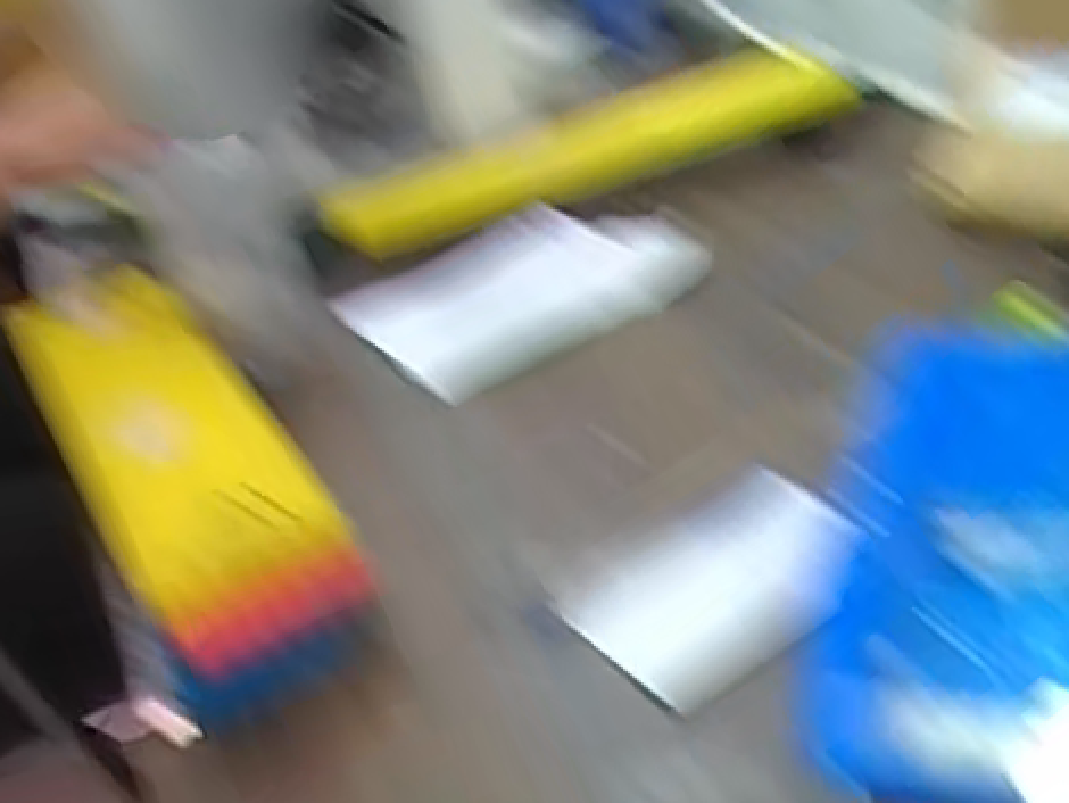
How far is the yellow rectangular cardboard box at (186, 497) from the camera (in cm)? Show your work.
Edges: (32, 302), (269, 656)
Physical size ≈ 21.7 cm
Size in the image = √((269 − 32)² + (656 − 302)²) = 426 px
Focal length ≈ 1310 px
Depth = focal length × physical size ÷ size in the image = 1310 × 21.7 ÷ 426 = 66.7 cm
